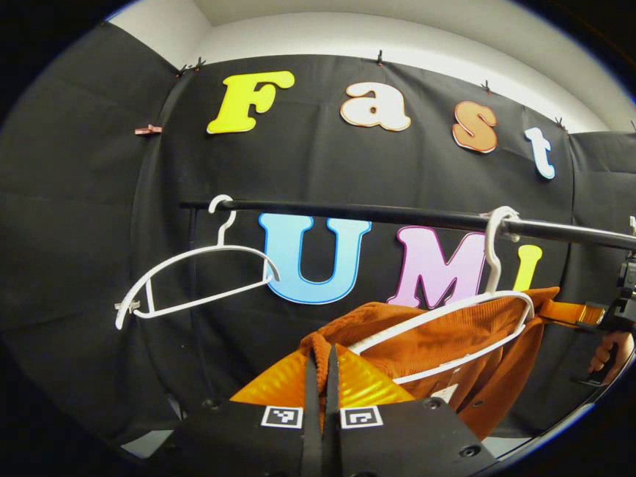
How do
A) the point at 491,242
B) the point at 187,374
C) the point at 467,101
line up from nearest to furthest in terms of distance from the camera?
1. the point at 491,242
2. the point at 467,101
3. the point at 187,374

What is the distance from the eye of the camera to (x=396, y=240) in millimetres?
693

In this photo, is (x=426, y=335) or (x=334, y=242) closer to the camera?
(x=426, y=335)

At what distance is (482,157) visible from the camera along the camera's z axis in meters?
0.639

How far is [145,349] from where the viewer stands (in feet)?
2.227

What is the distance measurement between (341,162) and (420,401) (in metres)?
0.719

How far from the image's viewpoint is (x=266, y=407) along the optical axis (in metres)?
0.063

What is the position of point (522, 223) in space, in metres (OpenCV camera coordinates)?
(0.189, -0.017, 0.155)

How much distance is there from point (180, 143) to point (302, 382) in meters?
0.935

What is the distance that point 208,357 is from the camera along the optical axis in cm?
77.1

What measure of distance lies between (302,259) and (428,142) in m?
0.609

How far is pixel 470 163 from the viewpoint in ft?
2.128

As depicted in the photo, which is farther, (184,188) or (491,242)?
(184,188)

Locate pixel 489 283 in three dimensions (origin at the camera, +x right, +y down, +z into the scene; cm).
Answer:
(16.4, 4.9, 17.7)

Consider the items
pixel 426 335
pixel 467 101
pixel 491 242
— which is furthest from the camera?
pixel 467 101

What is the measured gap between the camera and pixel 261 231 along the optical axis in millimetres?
720

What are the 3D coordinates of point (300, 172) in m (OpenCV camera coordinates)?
(-0.054, -0.233, 0.702)

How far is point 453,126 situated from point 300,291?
2.771ft

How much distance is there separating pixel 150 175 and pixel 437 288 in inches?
44.53

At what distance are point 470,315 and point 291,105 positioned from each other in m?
0.828

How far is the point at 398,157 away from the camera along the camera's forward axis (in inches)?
26.68

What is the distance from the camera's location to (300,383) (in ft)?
0.289

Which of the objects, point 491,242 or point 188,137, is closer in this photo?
point 491,242
